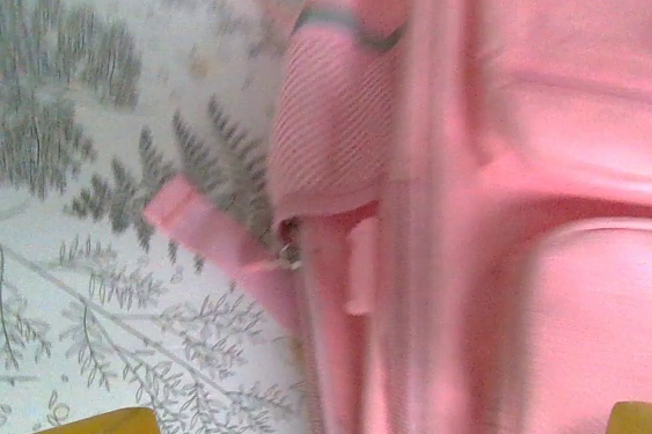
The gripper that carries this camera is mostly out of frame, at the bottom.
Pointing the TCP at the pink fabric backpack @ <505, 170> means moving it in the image up.
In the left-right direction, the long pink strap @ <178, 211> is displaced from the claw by 10 centimetres to the left.
